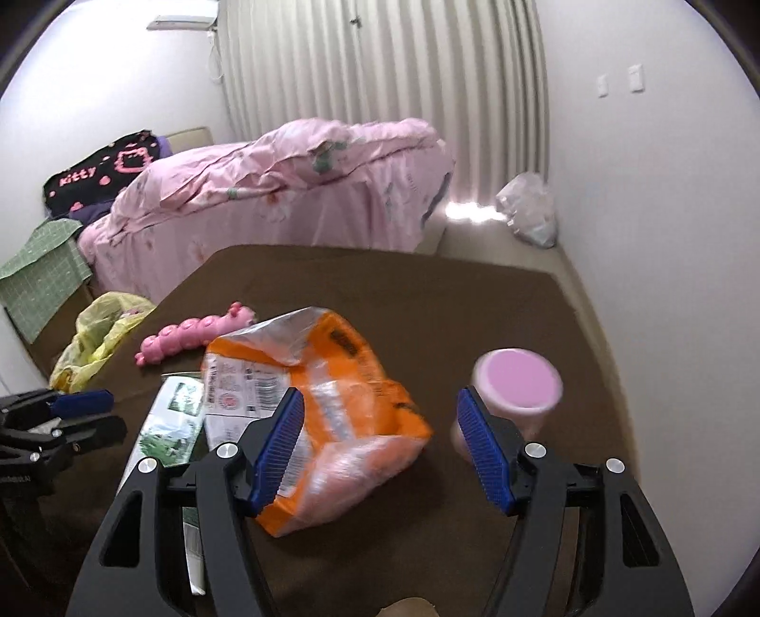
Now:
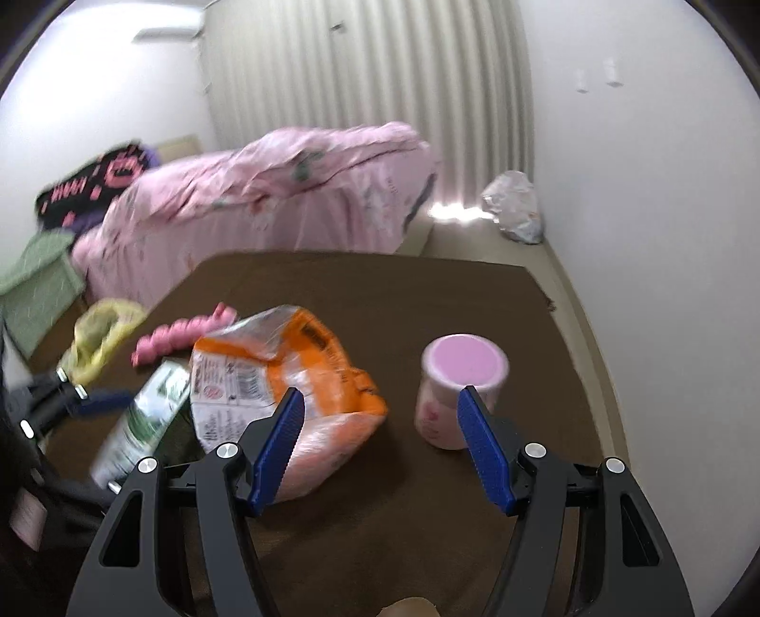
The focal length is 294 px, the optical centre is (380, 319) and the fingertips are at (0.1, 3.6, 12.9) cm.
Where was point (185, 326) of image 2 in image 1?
[196, 326]
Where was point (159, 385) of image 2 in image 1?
[171, 395]
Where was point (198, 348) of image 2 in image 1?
[212, 351]
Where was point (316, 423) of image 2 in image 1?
[350, 445]
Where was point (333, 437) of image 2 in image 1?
[370, 463]
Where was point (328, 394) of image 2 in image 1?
[360, 409]
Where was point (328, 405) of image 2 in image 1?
[361, 422]
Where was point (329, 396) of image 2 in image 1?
[361, 411]
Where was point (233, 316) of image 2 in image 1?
[250, 316]
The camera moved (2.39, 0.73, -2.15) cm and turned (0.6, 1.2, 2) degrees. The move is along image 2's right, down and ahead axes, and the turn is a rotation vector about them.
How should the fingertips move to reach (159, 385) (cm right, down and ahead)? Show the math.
Match in image 1: (171, 395)
Lens distortion: too large to triangulate
Estimated depth ≈ 18.2 cm
Right of the camera ≈ -17.7 cm
Down from the camera ≈ 5.3 cm
From the fingertips = (right, down, depth) - fingertips = (-17.7, 5.3, 18.2) - (0.1, 3.6, 12.9) = (-17.8, 1.7, 5.3) cm
Between the fingers? no
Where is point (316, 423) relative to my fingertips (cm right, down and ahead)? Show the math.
Match in image 1: (350, 445)
Lens distortion: too large to triangulate
Estimated depth ≈ 16.3 cm
Right of the camera ≈ -3.8 cm
Down from the camera ≈ 6.2 cm
From the fingertips = (right, down, depth) - fingertips = (-3.8, 6.2, 16.3) - (0.1, 3.6, 12.9) = (-3.9, 2.6, 3.4) cm
Between the fingers? no
